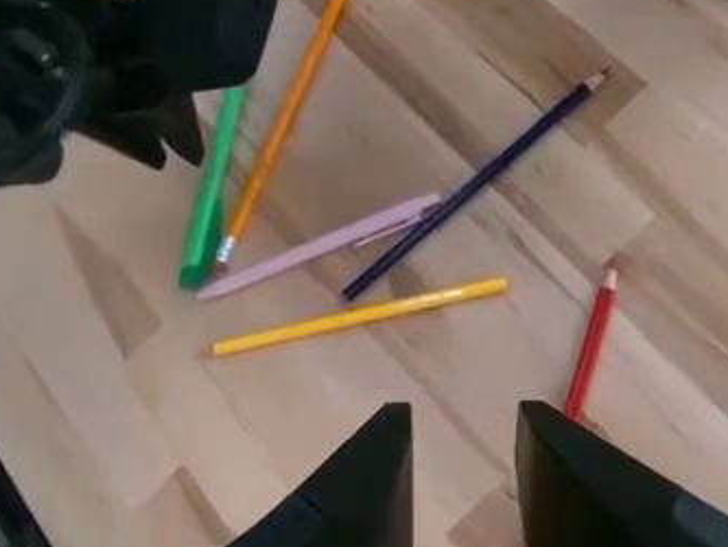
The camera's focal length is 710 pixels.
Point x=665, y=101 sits 33.5 cm from the camera.
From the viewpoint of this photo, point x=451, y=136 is 36.8 cm away.
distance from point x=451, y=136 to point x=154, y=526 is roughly 26.0 cm
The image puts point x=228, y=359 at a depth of 38.6 cm.
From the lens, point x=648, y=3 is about 34.8 cm away.
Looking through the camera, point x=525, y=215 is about 34.7 cm away.
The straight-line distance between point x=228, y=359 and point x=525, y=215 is 17.5 cm.
